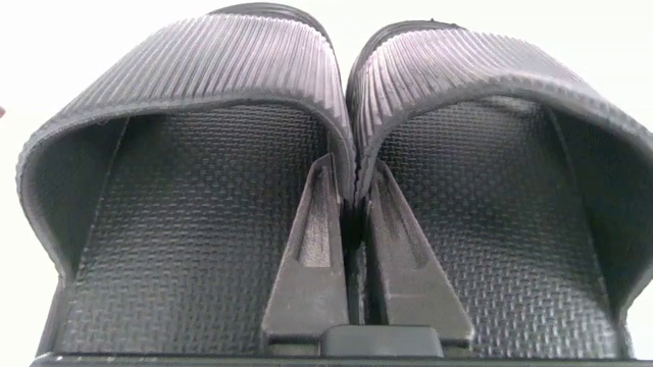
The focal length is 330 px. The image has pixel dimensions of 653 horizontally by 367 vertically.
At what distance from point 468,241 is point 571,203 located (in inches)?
2.16

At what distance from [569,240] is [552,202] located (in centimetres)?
1.8

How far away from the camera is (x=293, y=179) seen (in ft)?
0.49

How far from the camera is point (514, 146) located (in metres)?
0.16

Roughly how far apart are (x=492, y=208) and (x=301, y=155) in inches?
3.50

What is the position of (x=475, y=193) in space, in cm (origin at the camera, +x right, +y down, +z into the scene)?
(6.9, 0.5, 15.2)

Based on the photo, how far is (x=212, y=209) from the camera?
143mm

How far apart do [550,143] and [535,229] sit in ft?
0.16

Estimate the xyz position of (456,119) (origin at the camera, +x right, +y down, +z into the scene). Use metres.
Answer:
(0.065, -0.031, 0.166)

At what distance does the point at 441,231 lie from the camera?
0.466ft

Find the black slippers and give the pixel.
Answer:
(194, 112)

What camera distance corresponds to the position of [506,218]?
14.7 centimetres

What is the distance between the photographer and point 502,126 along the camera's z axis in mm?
166

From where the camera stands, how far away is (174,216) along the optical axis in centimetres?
14.1

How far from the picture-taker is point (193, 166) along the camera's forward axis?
5.95 inches
